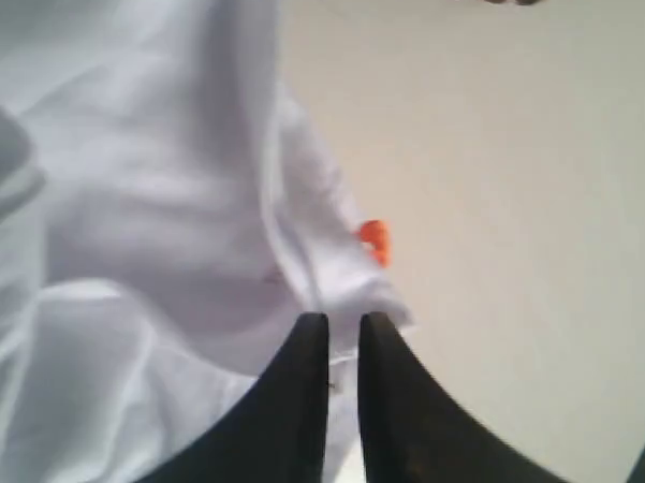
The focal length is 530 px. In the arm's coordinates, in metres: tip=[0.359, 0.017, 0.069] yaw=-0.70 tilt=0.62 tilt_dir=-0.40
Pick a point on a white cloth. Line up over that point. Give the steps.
White cloth: at (196, 201)
Spot straight below the gripper: (208, 260)
Gap right in the image ~ -0.004 m
Gap up in the image ~ 0.022 m
Image right, in the arm's axes = (cos(yaw), sin(yaw)) = (cos(-0.70), sin(-0.70)) = (0.765, -0.644)
Image up, in the arm's axes = (-sin(yaw), cos(yaw)) = (0.644, 0.765)
Move = gap right * image right + gap up * image up = -0.004 * (0.765, -0.644) + 0.022 * (0.644, 0.765) = (0.011, 0.019) m
Target = tip + move = (0.359, 0.017) + (0.011, 0.019) = (0.370, 0.036) m
Distance to move = sqrt(0.011**2 + 0.019**2) = 0.022 m
Lined up before moving (within 0.02 m)? 0.022 >= 0.02, so no
